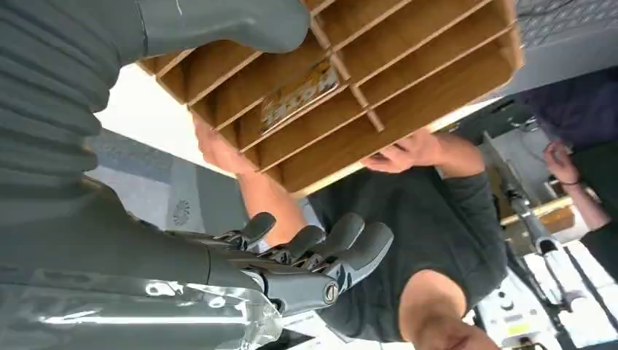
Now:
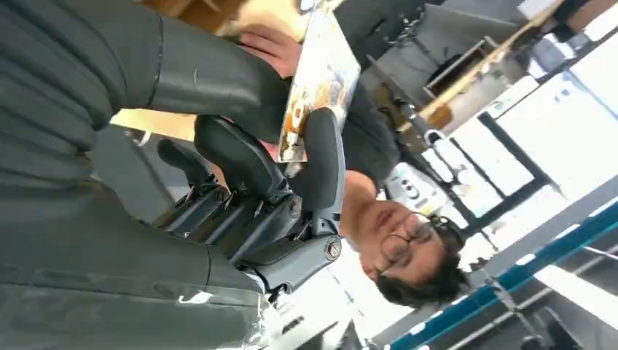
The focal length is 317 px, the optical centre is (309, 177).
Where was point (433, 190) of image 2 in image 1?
[532, 308]
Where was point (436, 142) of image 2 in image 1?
[548, 252]
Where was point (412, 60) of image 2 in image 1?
[535, 147]
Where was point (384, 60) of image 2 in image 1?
[501, 140]
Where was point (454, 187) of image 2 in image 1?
[561, 313]
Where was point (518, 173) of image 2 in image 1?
out of view
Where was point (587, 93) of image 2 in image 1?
out of view
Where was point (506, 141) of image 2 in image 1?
out of view
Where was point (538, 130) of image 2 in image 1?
out of view
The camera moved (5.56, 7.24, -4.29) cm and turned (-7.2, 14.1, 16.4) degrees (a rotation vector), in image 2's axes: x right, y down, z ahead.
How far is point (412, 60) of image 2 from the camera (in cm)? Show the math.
Match in image 1: (535, 147)
Lens distortion: small
Without the rotation = (535, 147) rotated by (7.2, -14.1, -16.4) degrees = (418, 66)
Parallax in x = 418 - 412 = 6 px, too small to triangulate
Estimated depth: about 257.7 cm
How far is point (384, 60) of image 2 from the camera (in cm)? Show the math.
Match in image 1: (501, 140)
Lens distortion: small
Without the rotation = (501, 140) rotated by (7.2, -14.1, -16.4) degrees = (390, 66)
Parallax in x = 390 - 384 = 6 px, too small to triangulate
Estimated depth: about 263.6 cm
